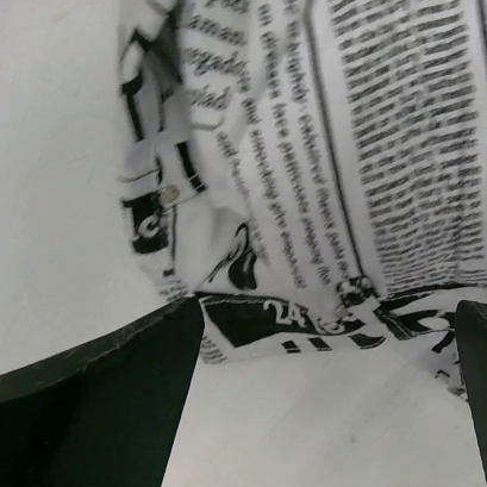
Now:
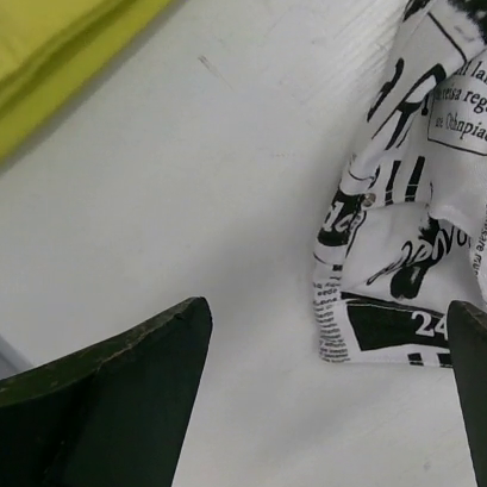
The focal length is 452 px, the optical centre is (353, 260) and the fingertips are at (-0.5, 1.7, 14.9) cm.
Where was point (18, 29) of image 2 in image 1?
out of view
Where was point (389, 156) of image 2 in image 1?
[163, 142]
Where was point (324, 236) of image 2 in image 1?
[137, 244]
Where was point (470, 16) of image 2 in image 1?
out of view
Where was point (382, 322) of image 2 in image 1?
[242, 316]
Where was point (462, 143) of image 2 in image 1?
[193, 119]
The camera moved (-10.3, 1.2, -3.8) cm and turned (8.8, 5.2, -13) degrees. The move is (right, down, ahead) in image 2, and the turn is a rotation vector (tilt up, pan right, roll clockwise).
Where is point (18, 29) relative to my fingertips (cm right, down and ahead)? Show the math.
Same point in image 1: out of view, so can't triangulate
Depth ≈ 21.9 cm
Right of the camera ≈ -17.0 cm
Down from the camera ≈ -11.6 cm
From the fingertips = (right, down, depth) - fingertips = (-17.0, -11.6, 21.9) - (-0.5, 1.7, 14.9) = (-16.5, -13.3, 7.0) cm
Between the fingers? no
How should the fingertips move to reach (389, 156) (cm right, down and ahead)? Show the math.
Same point in image 1: (163, 142)
Lens distortion: small
Corrected for the turn = (163, 142) rotated by (-8.8, -5.2, 13) degrees = (145, 166)
Parallax in x = 145 - 389 = -244 px
Pixels from centre = 145 - 353 = -208 px
Depth = (focal length · move right - pixels from centre · move ahead) / parallax = (452 · (-10.3) - (-208) · (-3.8)) / (-244) = (-4655.6 - 790.4) / (-244) = -5446 / (-244) = 22.3 cm
Right of the camera = (x - centre x) · depth / focal length = (389 - 353) · 22.3 / 452 = 1.8 cm
Down from the camera = (y - centre y) · depth / focal length = (156 - 260) · 22.3 / 452 = -5.1 cm
From the fingertips = (right, down, depth) - fingertips = (1.8, -5.1, 22.3) - (-0.5, 1.7, 14.9) = (2.3, -6.8, 7.4) cm
Between the fingers? no
